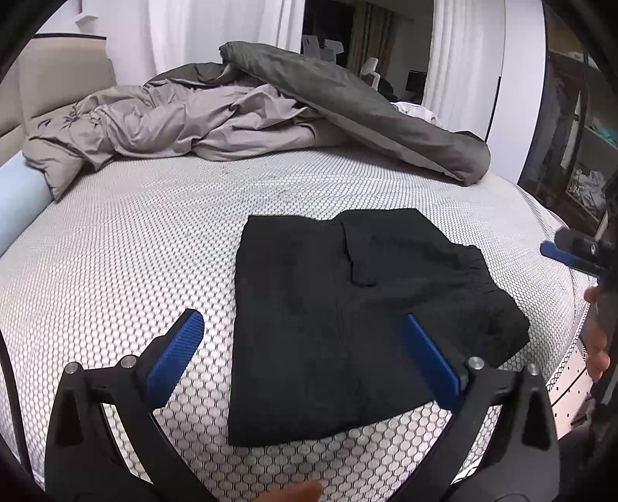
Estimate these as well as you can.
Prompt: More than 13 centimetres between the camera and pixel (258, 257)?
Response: Yes

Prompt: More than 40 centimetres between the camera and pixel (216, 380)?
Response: No

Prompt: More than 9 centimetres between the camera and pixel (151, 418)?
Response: No

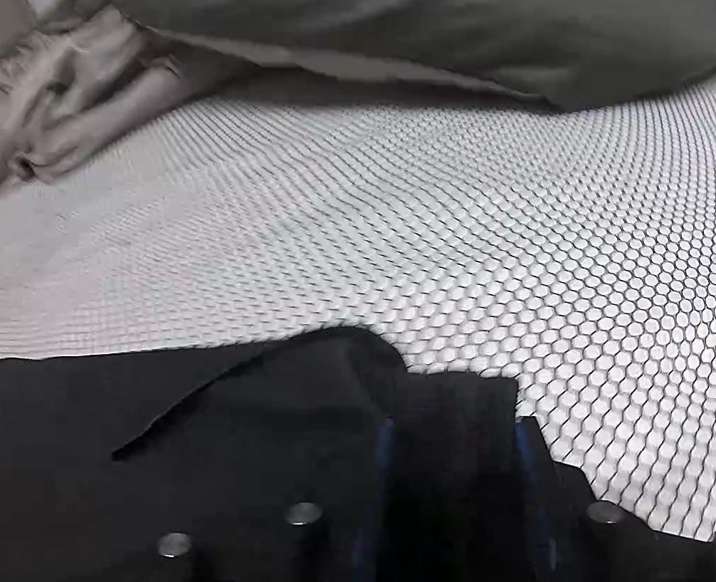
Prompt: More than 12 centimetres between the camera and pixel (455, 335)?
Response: Yes

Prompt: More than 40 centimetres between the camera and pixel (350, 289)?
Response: No

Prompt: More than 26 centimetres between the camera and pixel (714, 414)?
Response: No

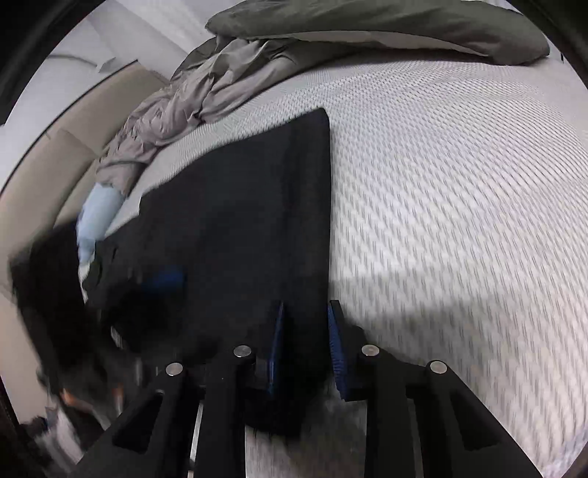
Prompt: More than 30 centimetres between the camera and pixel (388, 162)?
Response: No

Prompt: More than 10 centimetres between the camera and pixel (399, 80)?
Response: Yes

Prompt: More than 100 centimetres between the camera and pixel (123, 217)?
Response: No

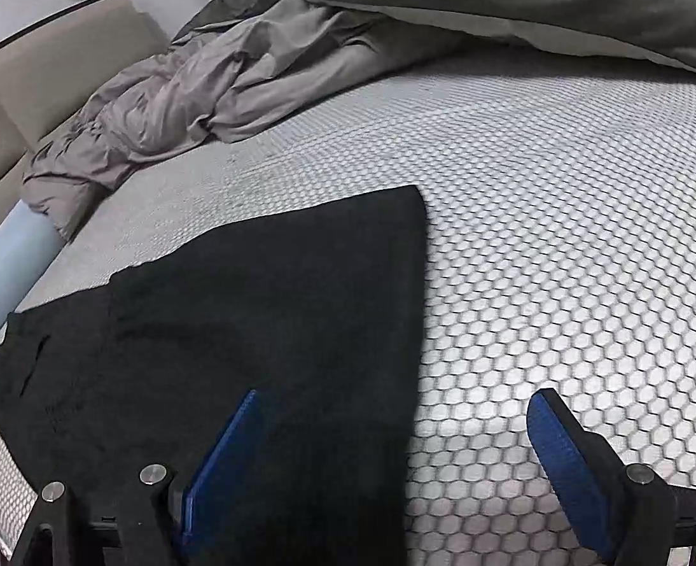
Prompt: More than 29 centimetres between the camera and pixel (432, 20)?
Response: Yes

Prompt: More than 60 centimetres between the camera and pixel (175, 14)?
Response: Yes

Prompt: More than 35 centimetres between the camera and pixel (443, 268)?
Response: No

